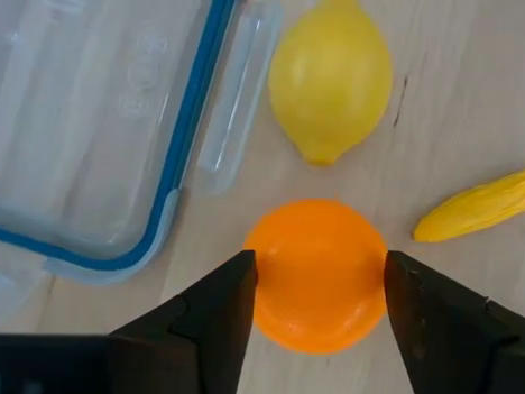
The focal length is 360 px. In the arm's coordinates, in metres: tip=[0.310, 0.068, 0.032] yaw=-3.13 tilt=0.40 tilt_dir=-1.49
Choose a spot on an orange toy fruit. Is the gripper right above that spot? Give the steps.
Orange toy fruit: pixel (320, 275)
Where the gripper would land: (317, 268)
Offset right in the picture: about 0.001 m
Offset up in the picture: about -0.002 m
Picture right, in the arm's axes = (cos(yaw), sin(yaw)) = (cos(-3.13), sin(-3.13)) = (-1.000, -0.012)
Picture up, in the arm's axes = (-sin(yaw), cos(yaw)) = (0.012, -1.000)
Move = offset right * picture right + offset up * picture up = 0.001 * (-1.000, -0.012) + (-0.002) * (0.012, -1.000) = (-0.001, 0.002) m
New position = tip + move = (0.310, 0.068) + (-0.001, 0.002) = (0.309, 0.070) m
Distance to move = sqrt((-0.001)^2 + 0.002^2) = 0.002 m
Lined up (within 0.02 m)? 0.002 < 0.02, so yes
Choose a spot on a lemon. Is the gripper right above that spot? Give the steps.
Lemon: pixel (329, 79)
Where the gripper would land: (317, 268)
Offset right in the picture: about 0.004 m
Offset up in the picture: about 0.057 m
Picture right, in the arm's axes = (cos(yaw), sin(yaw)) = (cos(-3.13), sin(-3.13)) = (-1.000, -0.012)
Picture up, in the arm's axes = (-sin(yaw), cos(yaw)) = (0.012, -1.000)
Move = offset right * picture right + offset up * picture up = 0.004 * (-1.000, -0.012) + 0.057 * (0.012, -1.000) = (-0.003, -0.057) m
New position = tip + move = (0.310, 0.068) + (-0.003, -0.057) = (0.307, 0.011) m
Distance to move = sqrt((-0.003)^2 + (-0.057)^2) = 0.057 m
Lined up (within 0.02 m)? 0.057 >= 0.02, so no
